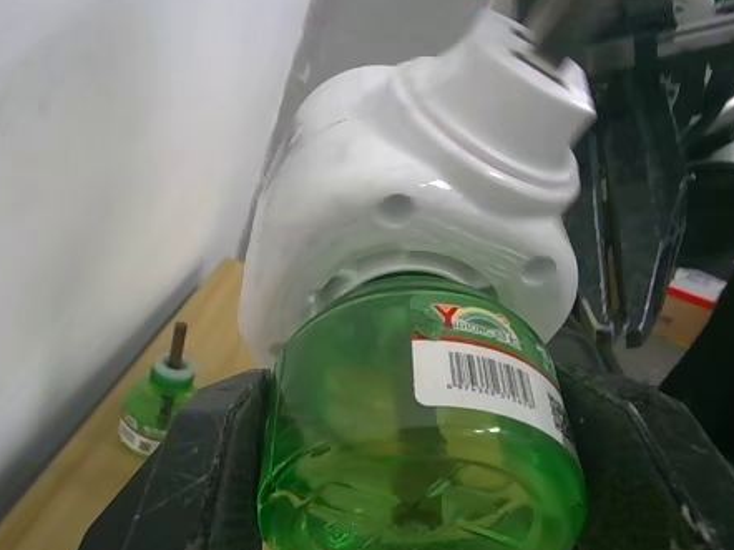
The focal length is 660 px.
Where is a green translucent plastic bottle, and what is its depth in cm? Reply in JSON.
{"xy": [415, 461], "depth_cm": 7.5}
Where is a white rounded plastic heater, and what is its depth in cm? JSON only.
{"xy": [407, 220], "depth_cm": 9.4}
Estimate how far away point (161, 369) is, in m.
0.337
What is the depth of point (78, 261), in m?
0.319
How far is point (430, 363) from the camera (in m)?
0.079
